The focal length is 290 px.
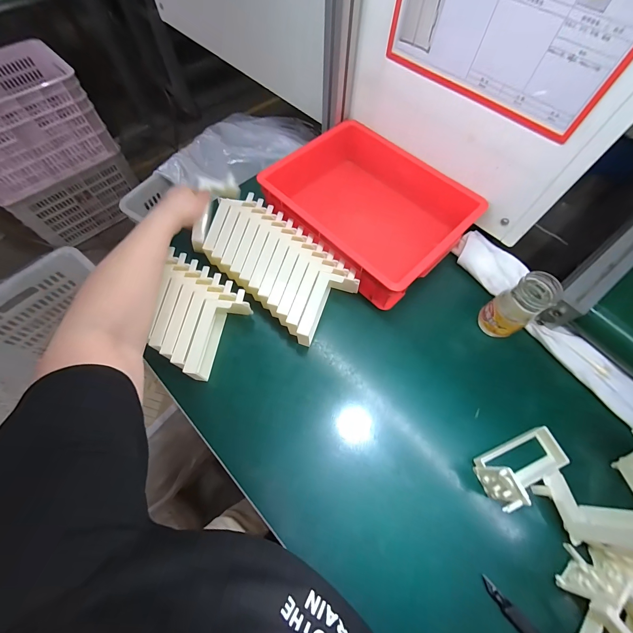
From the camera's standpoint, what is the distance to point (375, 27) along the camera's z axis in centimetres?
46.5

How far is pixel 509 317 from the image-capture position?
0.45m

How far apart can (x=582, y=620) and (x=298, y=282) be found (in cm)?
54.1

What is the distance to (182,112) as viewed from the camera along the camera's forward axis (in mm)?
1779

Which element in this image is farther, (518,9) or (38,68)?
(38,68)

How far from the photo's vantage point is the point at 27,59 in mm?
1201

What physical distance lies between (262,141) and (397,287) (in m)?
0.77

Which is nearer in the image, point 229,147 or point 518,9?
point 518,9

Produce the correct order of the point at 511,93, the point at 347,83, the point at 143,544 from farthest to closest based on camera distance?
the point at 347,83 > the point at 511,93 > the point at 143,544

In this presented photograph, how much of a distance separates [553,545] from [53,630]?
0.51 metres

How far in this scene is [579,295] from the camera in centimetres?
42.6

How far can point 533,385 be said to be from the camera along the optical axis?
1.548 feet

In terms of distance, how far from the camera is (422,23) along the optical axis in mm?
419

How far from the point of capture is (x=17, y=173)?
1.16 metres

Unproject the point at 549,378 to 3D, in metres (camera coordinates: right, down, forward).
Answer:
(0.377, 0.100, 0.467)

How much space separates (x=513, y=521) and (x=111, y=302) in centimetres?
57.0

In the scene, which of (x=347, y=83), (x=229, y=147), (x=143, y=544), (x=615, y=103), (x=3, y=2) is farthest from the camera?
(x=3, y=2)

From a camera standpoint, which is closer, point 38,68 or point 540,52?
point 540,52

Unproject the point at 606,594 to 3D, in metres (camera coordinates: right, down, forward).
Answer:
(0.309, 0.296, 0.308)

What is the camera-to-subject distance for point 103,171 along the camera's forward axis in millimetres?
1345

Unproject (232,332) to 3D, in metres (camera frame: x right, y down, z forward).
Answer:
(-0.144, 0.027, 0.492)

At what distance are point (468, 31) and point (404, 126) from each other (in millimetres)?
165

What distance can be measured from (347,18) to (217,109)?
1.81 m
